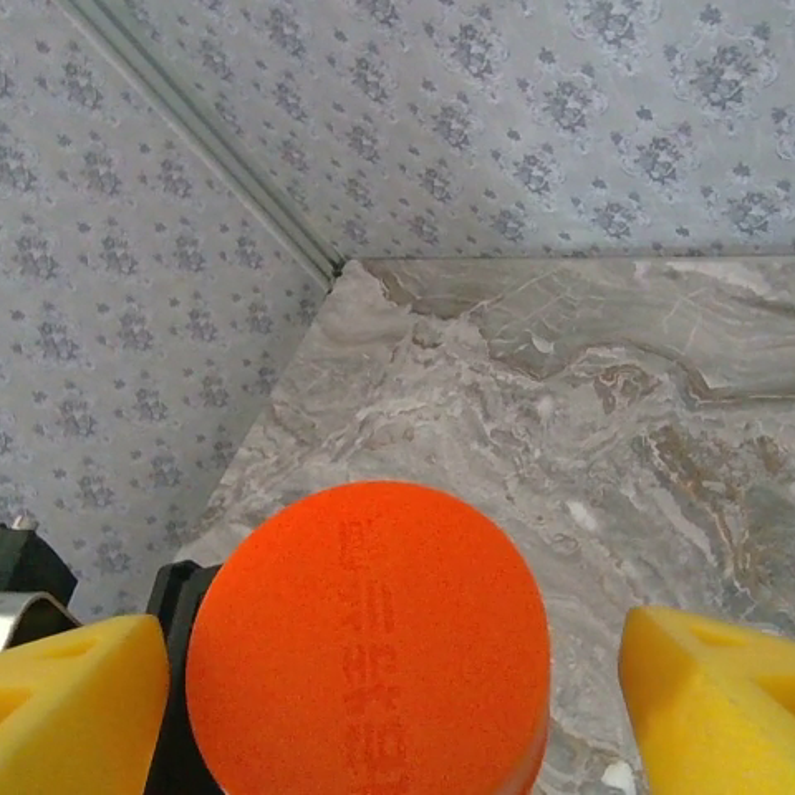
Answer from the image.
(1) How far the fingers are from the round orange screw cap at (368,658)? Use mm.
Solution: 13 mm
